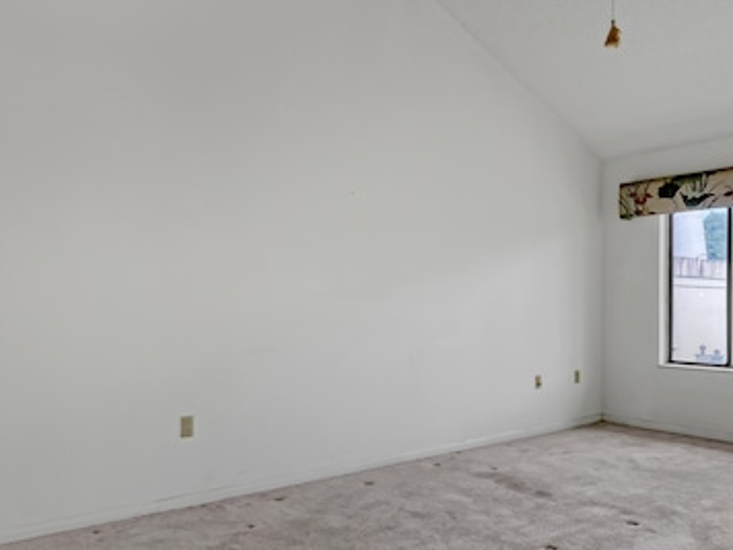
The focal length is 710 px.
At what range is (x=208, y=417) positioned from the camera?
3.62 m

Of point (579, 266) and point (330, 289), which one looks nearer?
point (330, 289)

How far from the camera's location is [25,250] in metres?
3.12

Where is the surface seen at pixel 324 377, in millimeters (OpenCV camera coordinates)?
(-235, 589, 4050)

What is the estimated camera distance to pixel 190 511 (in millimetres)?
3432

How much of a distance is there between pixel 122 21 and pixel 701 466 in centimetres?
397

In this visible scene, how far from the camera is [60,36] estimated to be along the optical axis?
10.6 feet

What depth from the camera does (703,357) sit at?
17.0 feet

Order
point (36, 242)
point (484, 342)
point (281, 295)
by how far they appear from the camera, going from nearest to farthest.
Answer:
1. point (36, 242)
2. point (281, 295)
3. point (484, 342)

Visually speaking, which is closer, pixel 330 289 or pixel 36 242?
pixel 36 242

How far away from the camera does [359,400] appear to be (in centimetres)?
420

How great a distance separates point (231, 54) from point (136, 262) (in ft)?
3.94

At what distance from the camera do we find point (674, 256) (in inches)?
210

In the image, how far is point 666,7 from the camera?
398 centimetres

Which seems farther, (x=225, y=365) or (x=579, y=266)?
(x=579, y=266)

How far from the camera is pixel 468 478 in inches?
155

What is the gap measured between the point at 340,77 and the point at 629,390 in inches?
129

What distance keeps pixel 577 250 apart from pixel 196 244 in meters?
3.11

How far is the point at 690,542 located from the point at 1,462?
9.57ft

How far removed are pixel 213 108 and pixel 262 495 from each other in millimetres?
2004

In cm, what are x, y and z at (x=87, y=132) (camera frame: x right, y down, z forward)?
(-125, -64, 330)

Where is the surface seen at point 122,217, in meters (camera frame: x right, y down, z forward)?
(-1.13, -0.26, 3.37)

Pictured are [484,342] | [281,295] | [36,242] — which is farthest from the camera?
[484,342]
